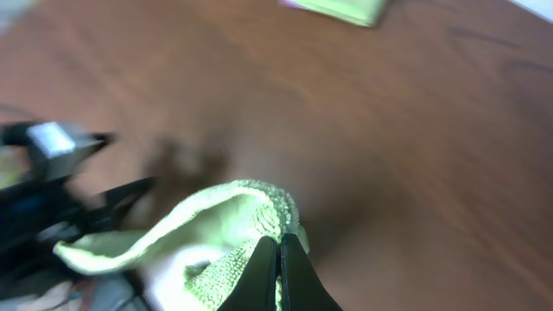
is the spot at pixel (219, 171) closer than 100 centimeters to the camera yes
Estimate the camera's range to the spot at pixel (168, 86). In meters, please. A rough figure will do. Around 0.50 meters.
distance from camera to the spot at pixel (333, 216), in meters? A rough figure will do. Around 0.40 meters.
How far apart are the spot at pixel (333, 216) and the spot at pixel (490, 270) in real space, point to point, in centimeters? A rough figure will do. It comes to 20 centimeters.
